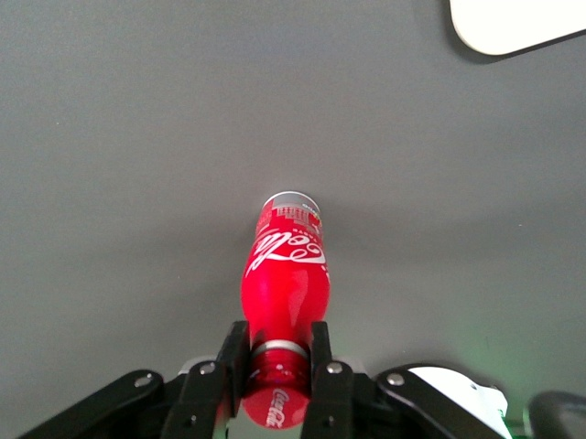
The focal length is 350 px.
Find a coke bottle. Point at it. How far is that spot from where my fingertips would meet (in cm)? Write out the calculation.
Where the fingertips would meet: at (275, 341), depth ≈ 15.5 cm
Coke bottle: at (285, 283), depth ≈ 17.3 cm
Forward = object depth - fingertip depth = 17.3 - 15.5 = 1.8 cm
Right of the fingertips ≈ 0.4 cm
Down from the fingertips ≈ -2.2 cm
Distance = sqrt(forward^2 + right^2 + down^2) = sqrt(1.8^2 + 0.4^2 + (-2.2)^2) = 2.9 cm
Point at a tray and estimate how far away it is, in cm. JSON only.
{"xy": [513, 24], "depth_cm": 24.5}
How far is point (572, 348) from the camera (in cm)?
36.5
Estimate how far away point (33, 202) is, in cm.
28.5
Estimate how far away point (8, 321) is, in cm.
32.8
